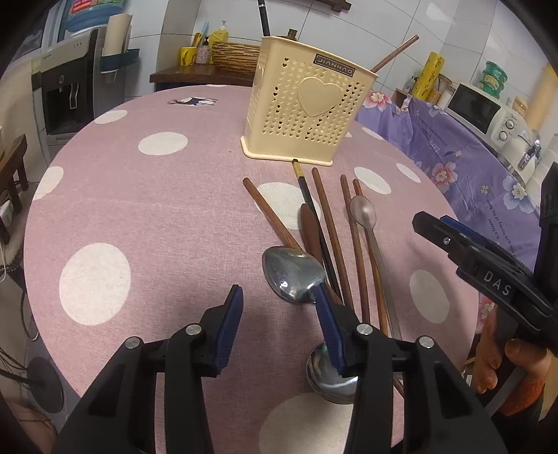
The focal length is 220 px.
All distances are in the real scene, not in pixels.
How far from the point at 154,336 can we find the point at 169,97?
48.8cm

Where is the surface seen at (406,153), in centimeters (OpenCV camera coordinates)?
(65.2, -41.4, 90.6)

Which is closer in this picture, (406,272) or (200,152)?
(406,272)

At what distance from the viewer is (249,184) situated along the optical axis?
0.712 feet

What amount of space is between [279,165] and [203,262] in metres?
0.168

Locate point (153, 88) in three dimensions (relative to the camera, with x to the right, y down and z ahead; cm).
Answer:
(-54.9, -63.6, 64.8)

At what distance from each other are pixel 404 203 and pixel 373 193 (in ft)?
0.220

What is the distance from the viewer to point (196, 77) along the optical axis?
608 mm

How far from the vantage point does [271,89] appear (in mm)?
193

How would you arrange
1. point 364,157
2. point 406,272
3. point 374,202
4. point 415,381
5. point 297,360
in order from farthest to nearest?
point 364,157 → point 374,202 → point 406,272 → point 297,360 → point 415,381

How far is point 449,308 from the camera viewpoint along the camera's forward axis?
18.6 cm

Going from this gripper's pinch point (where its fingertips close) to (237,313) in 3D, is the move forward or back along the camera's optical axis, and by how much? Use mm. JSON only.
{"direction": "back", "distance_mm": 27}

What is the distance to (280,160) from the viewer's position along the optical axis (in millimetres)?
273

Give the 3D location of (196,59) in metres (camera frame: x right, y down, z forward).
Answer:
(-0.426, -0.889, 0.755)

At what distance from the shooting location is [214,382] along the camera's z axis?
10.0cm

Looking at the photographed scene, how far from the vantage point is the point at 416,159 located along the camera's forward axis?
87.3cm

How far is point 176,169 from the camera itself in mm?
211

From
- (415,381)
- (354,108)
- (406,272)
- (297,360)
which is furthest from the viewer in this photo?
(354,108)

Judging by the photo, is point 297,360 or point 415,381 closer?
point 415,381

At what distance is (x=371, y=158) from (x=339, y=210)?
0.230 metres

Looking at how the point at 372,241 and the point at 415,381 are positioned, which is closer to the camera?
the point at 415,381

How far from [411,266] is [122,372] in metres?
0.266

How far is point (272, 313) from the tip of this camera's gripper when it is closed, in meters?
0.023

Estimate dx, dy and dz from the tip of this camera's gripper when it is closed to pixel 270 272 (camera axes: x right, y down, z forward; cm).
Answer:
(-0.7, -0.6, 2.6)

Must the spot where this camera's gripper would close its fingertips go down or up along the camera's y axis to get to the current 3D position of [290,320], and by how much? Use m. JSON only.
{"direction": "down", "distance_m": 0.025}

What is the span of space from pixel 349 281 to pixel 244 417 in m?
0.136

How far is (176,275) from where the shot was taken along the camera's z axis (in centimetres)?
13.9
